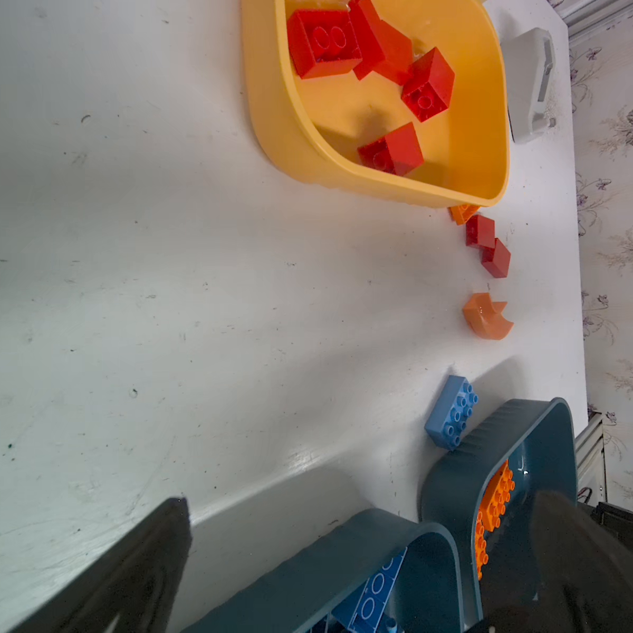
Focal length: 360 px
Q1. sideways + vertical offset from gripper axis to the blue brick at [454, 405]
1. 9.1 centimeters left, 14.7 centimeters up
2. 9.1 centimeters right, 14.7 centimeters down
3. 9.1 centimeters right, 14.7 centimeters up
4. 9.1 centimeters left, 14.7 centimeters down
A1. 2

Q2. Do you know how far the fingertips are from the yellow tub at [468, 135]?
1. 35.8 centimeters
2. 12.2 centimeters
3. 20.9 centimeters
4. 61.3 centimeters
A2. 1

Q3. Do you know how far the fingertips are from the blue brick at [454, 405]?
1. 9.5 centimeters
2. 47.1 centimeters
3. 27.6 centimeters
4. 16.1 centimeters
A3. 3

